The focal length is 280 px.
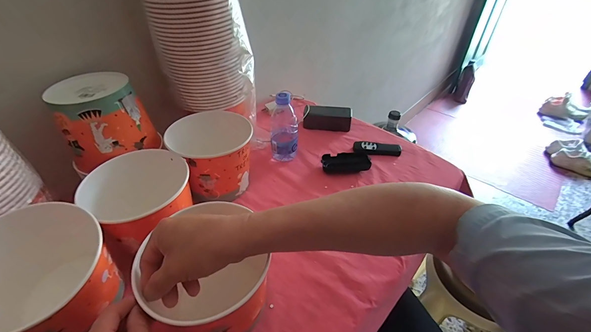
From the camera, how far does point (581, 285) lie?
0.222 meters

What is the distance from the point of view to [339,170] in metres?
0.646

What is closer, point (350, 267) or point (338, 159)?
point (350, 267)

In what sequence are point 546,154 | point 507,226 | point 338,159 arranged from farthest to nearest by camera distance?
point 546,154 > point 338,159 > point 507,226

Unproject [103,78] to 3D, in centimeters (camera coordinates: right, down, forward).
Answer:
(-34.6, -15.7, 50.4)

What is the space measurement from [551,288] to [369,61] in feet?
4.670

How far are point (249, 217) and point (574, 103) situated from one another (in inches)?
106.41

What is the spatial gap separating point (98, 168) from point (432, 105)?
2.296 m

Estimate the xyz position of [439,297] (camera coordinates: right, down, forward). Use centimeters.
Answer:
(40.7, 37.4, 79.7)

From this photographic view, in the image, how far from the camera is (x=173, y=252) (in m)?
0.289

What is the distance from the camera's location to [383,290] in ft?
1.470

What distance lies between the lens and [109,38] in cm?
53.7

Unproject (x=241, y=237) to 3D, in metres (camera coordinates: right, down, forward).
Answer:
(-0.055, 0.073, 0.286)

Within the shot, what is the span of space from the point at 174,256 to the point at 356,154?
48.6 centimetres

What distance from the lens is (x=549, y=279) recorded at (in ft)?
0.773

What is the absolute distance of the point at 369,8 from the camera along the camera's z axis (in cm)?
117.4

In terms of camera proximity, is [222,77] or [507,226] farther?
[222,77]

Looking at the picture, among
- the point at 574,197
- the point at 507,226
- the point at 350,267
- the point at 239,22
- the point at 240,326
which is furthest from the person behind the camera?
the point at 574,197

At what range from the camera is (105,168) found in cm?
43.3

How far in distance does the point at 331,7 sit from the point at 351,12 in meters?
0.090

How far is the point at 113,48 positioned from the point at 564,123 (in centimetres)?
266.0

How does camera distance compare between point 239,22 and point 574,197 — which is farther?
point 574,197

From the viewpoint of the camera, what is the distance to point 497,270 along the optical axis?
0.865ft
